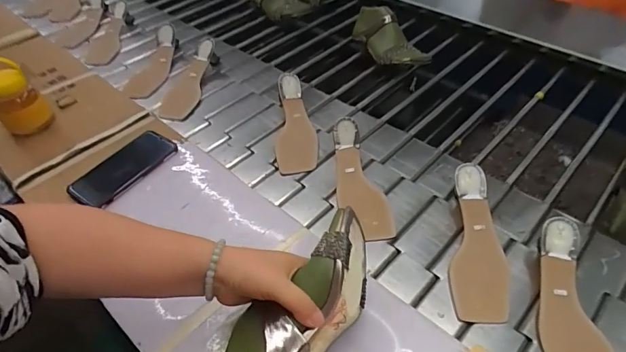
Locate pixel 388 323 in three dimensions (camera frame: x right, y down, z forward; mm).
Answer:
(89, 174, 488)

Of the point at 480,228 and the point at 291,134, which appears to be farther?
the point at 291,134

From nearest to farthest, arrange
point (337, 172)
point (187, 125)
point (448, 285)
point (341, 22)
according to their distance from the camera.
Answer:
1. point (448, 285)
2. point (337, 172)
3. point (187, 125)
4. point (341, 22)

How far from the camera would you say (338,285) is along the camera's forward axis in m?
0.41

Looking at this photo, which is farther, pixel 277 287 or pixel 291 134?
pixel 291 134

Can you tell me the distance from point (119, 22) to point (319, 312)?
3.183ft

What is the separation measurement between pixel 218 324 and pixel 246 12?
94.1 centimetres

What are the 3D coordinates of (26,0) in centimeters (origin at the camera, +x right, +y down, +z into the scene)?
(-84.8, -51.9, 121.7)

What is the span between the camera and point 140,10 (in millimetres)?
1142

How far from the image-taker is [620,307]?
1.748ft

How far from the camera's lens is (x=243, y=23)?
112.5 cm

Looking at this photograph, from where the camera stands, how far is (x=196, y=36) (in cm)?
105.0

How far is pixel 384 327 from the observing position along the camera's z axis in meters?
0.48

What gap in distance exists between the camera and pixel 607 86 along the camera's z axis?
85.2 cm

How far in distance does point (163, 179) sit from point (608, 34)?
1.23 m

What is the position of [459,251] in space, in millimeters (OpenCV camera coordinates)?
(208, 107, 583)

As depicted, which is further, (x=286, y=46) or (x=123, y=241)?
(x=286, y=46)

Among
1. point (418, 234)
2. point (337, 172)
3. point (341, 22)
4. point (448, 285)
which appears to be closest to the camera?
point (448, 285)

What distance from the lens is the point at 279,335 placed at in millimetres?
385

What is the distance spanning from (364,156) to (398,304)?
0.29 metres

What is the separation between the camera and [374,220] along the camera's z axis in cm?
62.3

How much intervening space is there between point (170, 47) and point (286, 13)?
0.31m

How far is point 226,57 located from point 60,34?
49.0cm
